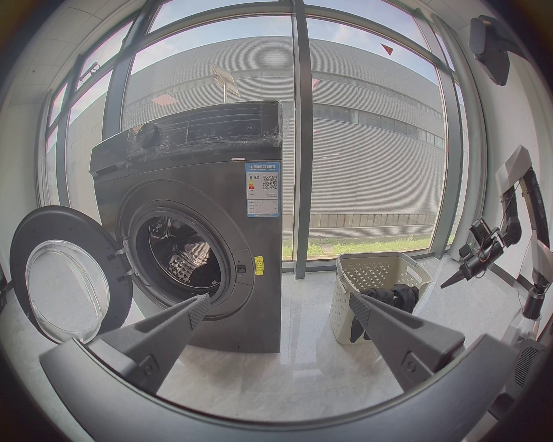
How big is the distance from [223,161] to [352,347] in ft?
2.767

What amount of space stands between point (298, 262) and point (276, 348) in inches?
21.44

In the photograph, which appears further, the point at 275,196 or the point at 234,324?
the point at 234,324

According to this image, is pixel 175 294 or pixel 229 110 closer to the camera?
pixel 229 110

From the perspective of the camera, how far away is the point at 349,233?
105.3 centimetres

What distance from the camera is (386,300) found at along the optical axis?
0.361 metres

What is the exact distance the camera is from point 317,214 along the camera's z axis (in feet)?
3.282

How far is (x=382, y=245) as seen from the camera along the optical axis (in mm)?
1097

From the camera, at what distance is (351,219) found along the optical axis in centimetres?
101.7

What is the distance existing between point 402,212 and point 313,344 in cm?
117.3

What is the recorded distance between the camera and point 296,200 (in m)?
0.885

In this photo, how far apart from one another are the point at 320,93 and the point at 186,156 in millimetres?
903

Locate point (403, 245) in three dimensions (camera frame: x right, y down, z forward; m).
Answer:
(1.174, 0.223, 1.112)

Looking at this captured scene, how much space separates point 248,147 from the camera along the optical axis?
26.4 cm

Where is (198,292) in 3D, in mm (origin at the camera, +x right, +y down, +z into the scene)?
(-274, 250, 458)

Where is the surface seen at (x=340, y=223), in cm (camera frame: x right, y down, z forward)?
(46.0, 1.6, 102.3)

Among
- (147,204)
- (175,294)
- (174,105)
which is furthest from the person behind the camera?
(174,105)

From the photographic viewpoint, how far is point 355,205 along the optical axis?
981 mm

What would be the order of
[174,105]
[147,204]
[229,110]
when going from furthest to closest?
[174,105]
[147,204]
[229,110]

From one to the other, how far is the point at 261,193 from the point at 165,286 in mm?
462

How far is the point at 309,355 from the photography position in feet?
1.610

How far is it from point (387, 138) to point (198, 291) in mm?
1383

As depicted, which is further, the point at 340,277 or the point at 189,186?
the point at 340,277
